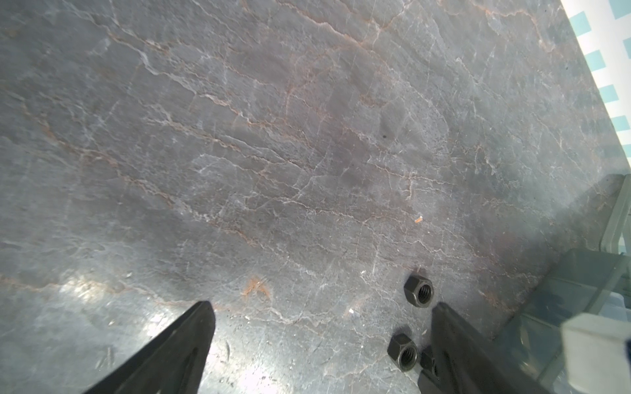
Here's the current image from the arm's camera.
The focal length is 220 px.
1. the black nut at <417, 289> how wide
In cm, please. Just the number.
2.6
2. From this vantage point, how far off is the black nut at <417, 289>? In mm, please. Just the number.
176
